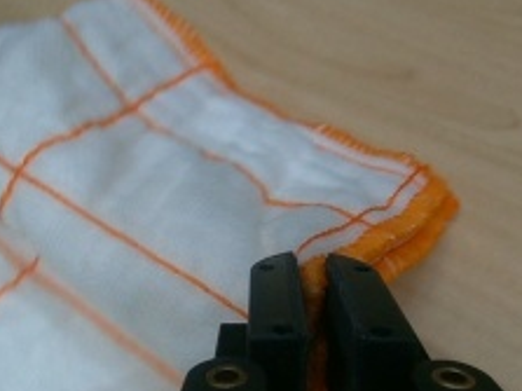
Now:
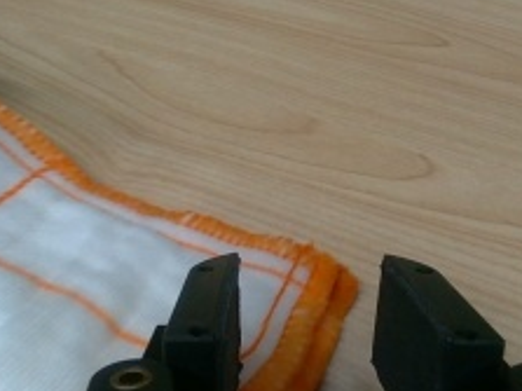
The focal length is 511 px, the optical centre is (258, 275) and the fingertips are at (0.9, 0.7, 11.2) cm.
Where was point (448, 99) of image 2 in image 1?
out of view
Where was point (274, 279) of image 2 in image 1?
[398, 177]
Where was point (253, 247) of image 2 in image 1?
[380, 156]
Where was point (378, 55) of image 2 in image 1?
[472, 19]
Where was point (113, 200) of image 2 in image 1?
[256, 103]
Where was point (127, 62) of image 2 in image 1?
out of view
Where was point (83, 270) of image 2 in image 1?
[239, 150]
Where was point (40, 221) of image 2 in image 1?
[200, 110]
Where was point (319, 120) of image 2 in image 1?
[417, 70]
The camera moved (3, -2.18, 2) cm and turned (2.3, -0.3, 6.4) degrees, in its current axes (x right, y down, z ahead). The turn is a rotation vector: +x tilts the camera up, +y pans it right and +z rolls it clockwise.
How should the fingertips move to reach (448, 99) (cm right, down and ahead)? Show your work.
Match in image 1: out of view, so can't triangulate
Estimated depth ~ 17.6 cm
Right of the camera = (x - centre x) * depth / focal length = (448 - 258) * 17.6 / 511 = 6.5 cm
Down from the camera = (y - centre y) * depth / focal length = (99 - 275) * 17.6 / 511 = -6.1 cm
From the fingertips = (right, down, depth) - fingertips = (6.5, -6.1, 17.6) - (0.9, 0.7, 11.2) = (5.6, -6.8, 6.4) cm
Between the fingers? no
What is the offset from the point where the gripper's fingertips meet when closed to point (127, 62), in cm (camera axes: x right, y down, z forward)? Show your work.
Match in image 1: out of view, so can't triangulate
Estimated depth ~ 20.0 cm
Right of the camera = (x - centre x) * depth / focal length = (127 - 258) * 20.0 / 511 = -5.1 cm
Down from the camera = (y - centre y) * depth / focal length = (62 - 275) * 20.0 / 511 = -8.3 cm
From the fingertips = (right, down, depth) - fingertips = (-5.1, -8.3, 20.0) - (0.9, 0.7, 11.2) = (-6.0, -9.0, 8.8) cm
Between the fingers? no
